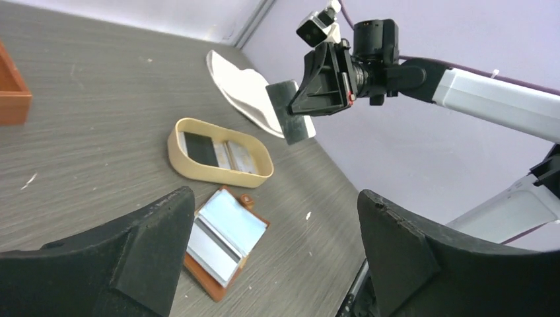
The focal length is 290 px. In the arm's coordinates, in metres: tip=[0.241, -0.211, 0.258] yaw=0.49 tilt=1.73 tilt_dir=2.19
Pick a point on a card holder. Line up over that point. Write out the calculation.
Card holder: pixel (216, 290)
Going straight down, the gripper lands: below the picture
Gap right in the picture ≈ 0.085 m
Gap up in the picture ≈ 0.072 m
Picture right, in the arm's axes = (cos(yaw), sin(yaw)) = (cos(0.49), sin(0.49)) = (0.882, 0.471)
Picture up, in the arm's axes = (-sin(yaw), cos(yaw)) = (-0.471, 0.882)
Move = gap right × picture right + gap up × picture up = 0.085 × (0.882, 0.471) + 0.072 × (-0.471, 0.882) = (0.041, 0.104) m
Goal = tip + move = (0.241, -0.211) + (0.041, 0.104) = (0.282, -0.107) m
Length of the move = √(0.041² + 0.104²) = 0.112 m
Lined up already (within 0.02 m)? 0.112 ≥ 0.02, so no
